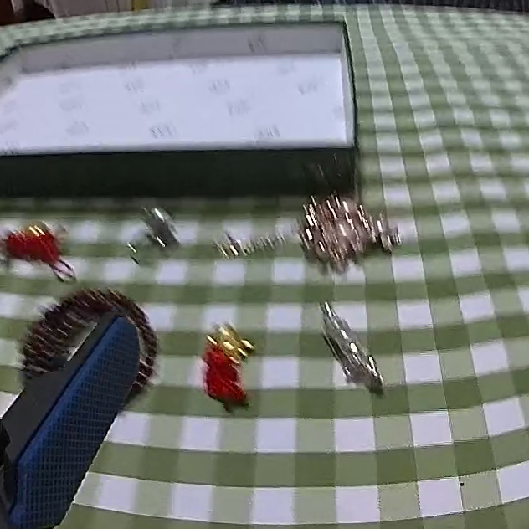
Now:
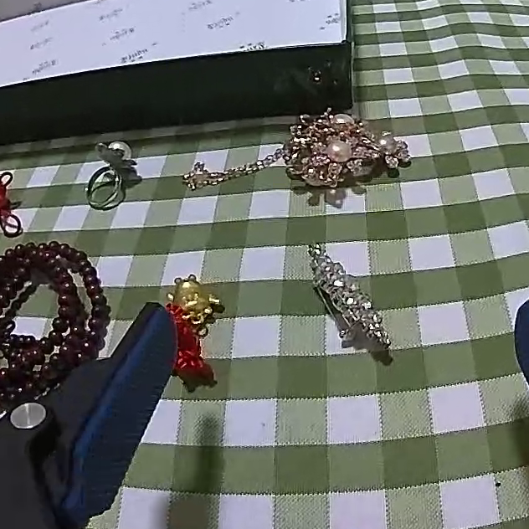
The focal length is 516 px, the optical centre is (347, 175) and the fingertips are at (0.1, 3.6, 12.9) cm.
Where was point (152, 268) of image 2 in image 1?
[194, 316]
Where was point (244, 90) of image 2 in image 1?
[264, 173]
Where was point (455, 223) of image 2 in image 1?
[434, 292]
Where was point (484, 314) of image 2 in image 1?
[453, 361]
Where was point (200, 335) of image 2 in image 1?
[236, 370]
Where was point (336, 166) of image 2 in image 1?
[341, 243]
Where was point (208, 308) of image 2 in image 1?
[241, 349]
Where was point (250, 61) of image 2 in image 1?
[273, 151]
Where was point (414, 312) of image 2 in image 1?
[401, 358]
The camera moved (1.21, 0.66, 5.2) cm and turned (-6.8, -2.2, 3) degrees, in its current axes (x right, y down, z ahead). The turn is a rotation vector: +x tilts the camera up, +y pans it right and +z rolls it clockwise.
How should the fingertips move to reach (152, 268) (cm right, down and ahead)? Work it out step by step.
In image 1: (194, 316)
Lens distortion: noticeable, but triangulation still works here
With the camera's turn undone = (194, 316) rotated by (6.8, 2.2, -3) degrees = (225, 258)
Disparity in x = 225 - 152 = 73 px
Pixels from centre = 225 - 347 = -122 px
Depth = (focal length * move right - pixels from centre * move ahead) / disparity = (516 * 1.21 - (-122) * 5.2) / 73 = (624.36 - (-634.4)) / 73 = 1258.76 / 73 = 17.2 cm
Right of the camera: about -7.0 cm
Down from the camera: about 3.3 cm
From the fingertips = (right, down, depth) - fingertips = (-7.0, 3.3, 17.2) - (0.1, 3.6, 12.9) = (-7.1, -0.3, 4.3) cm
Between the fingers? no
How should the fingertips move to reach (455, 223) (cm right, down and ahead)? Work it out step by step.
In image 1: (434, 292)
Lens distortion: small
With the camera's turn undone = (434, 292) rotated by (6.8, 2.2, -3) degrees = (457, 225)
Disparity in x = 457 - 455 = 2 px, too small to triangulate
Depth by eye: about 18.2 cm
Right of the camera = (x - centre x) * depth / focal length = (455 - 347) * 18.2 / 516 = 3.8 cm
Down from the camera = (y - centre y) * depth / focal length = (223 - 175) * 18.2 / 516 = 1.7 cm
From the fingertips = (right, down, depth) - fingertips = (3.8, 1.7, 18.2) - (0.1, 3.6, 12.9) = (3.7, -1.9, 5.3) cm
Between the fingers? no
